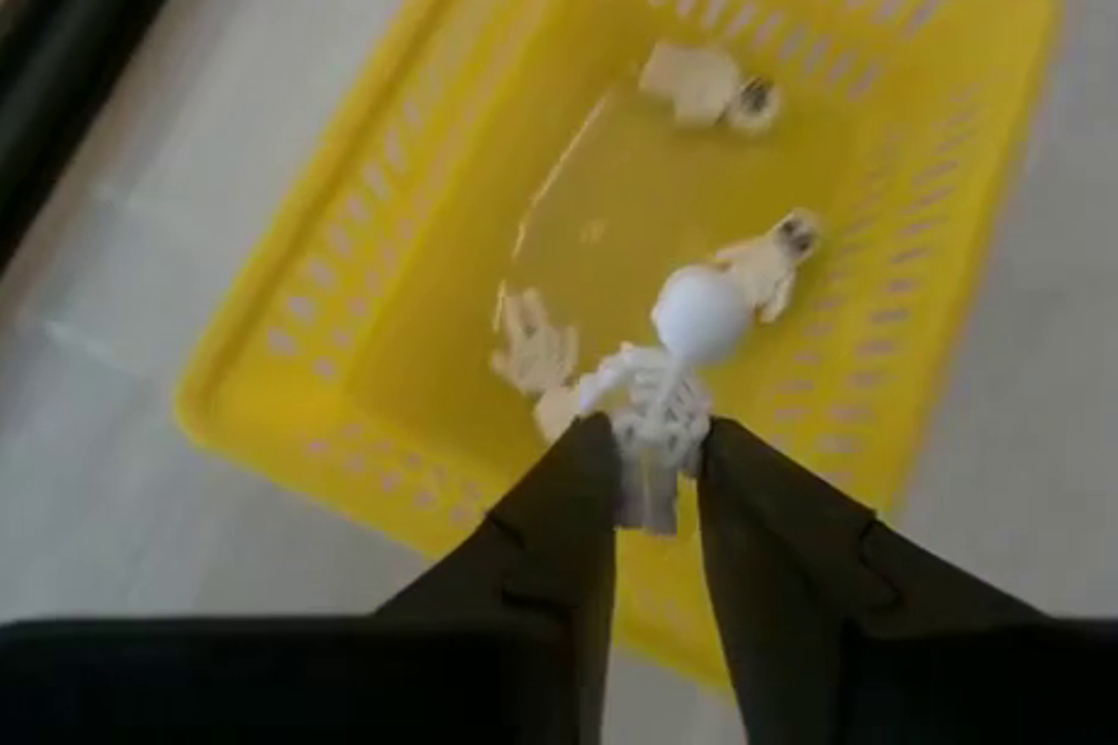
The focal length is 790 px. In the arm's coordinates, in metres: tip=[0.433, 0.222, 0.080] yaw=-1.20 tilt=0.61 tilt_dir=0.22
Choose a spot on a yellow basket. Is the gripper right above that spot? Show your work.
Yellow basket: pixel (410, 234)
Where the gripper would land: (596, 480)
Offset right in the image ≈ -0.043 m
Offset up in the image ≈ 0.051 m
Image right, in the arm's axes = (cos(yaw), sin(yaw)) = (cos(-1.20), sin(-1.20)) = (0.362, -0.932)
Image up, in the arm's axes = (-sin(yaw), cos(yaw)) = (0.932, 0.362)
Move = offset right * image right + offset up * image up = -0.043 * (0.362, -0.932) + 0.051 * (0.932, 0.362) = (0.032, 0.059) m
New position = tip + move = (0.433, 0.222) + (0.032, 0.059) = (0.465, 0.281) m
Distance to move = sqrt(0.032^2 + 0.059^2) = 0.067 m
Lined up (within 0.02 m)? 0.067 >= 0.02, so no
